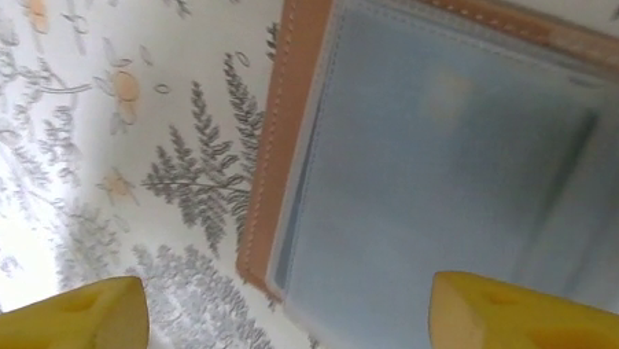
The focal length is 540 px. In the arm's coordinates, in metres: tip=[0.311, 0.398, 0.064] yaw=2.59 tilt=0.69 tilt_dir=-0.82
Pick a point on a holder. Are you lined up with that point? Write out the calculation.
Holder: pixel (457, 179)
Where the gripper would land if lowered vertically: (408, 201)
Offset right in the image ≈ 0.012 m
Offset up in the image ≈ 0.010 m
Image right, in the arm's axes = (cos(yaw), sin(yaw)) = (cos(2.59), sin(2.59)) = (-0.852, 0.524)
Image up, in the arm's axes = (-sin(yaw), cos(yaw)) = (-0.524, -0.852)
Move = offset right * image right + offset up * image up = 0.012 * (-0.852, 0.524) + 0.010 * (-0.524, -0.852) = (-0.015, -0.002) m
New position = tip + move = (0.311, 0.398) + (-0.015, -0.002) = (0.296, 0.396) m
Length of the move = sqrt((-0.015)^2 + (-0.002)^2) = 0.015 m
Lined up (within 0.02 m)? 0.015 < 0.02, so yes
